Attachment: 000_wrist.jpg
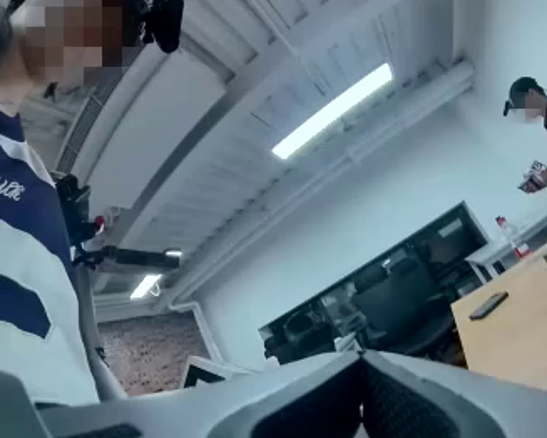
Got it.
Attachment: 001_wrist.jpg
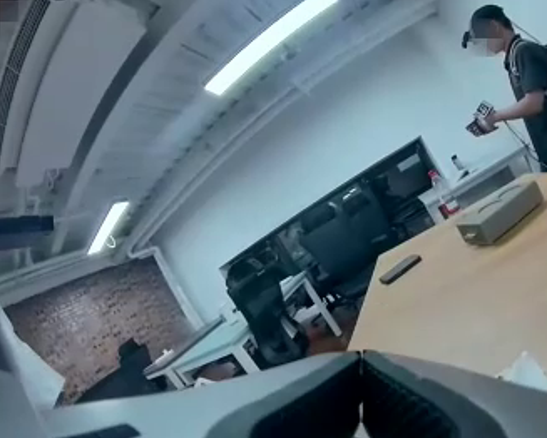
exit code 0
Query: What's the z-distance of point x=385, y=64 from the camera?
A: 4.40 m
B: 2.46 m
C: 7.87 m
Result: B
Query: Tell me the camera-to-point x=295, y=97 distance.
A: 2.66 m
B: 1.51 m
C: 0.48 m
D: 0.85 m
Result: A
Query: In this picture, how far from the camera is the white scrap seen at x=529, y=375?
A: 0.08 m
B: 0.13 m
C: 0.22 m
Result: B
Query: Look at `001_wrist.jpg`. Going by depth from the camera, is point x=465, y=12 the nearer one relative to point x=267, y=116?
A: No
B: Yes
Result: B
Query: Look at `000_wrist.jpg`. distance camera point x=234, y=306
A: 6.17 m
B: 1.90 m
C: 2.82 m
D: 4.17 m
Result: D
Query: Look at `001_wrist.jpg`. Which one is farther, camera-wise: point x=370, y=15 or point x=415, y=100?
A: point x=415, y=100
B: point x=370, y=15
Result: A
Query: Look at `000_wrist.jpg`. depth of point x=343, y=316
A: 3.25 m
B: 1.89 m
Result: A
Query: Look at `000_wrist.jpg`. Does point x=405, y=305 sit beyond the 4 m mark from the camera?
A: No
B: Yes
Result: A
